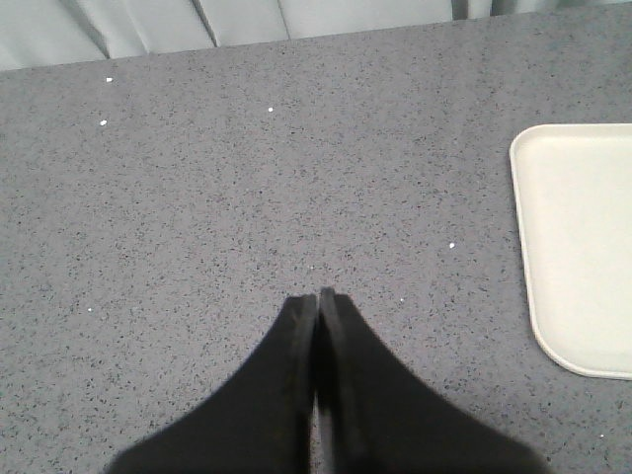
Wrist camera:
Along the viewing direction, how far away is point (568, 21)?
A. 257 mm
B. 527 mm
B. 527 mm
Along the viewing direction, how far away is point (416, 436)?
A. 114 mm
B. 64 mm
B. 64 mm
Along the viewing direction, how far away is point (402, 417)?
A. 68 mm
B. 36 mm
A. 68 mm
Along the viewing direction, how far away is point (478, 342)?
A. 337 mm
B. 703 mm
A. 337 mm
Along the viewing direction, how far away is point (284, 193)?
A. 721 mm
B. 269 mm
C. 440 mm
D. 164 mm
C. 440 mm
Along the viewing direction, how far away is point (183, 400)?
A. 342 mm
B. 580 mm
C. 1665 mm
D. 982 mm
A. 342 mm
